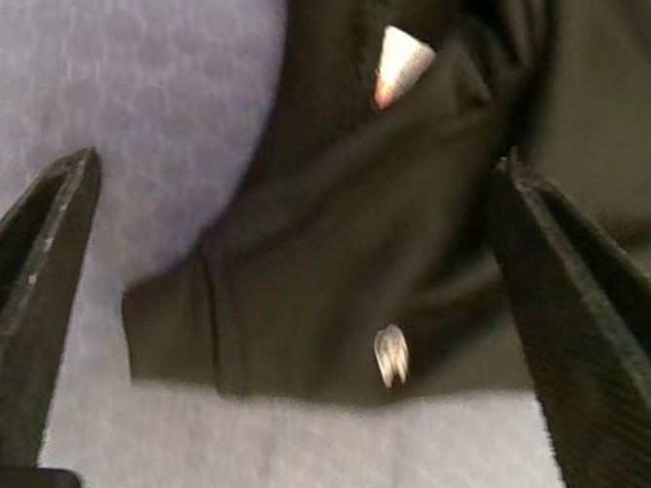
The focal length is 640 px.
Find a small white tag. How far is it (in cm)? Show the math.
Pixel: (408, 55)
Opposite edges: (375, 105), (413, 37)
Apparent size = √((413 - 375)² + (105 - 37)²) = 78 px
Physical size ≈ 1.7 cm
Distance from the camera = focal length · physical size / apparent size = 640 · 1.7 / 78 = 13.9 cm
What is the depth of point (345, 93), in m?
0.137
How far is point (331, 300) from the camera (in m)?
0.146
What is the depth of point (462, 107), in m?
0.143
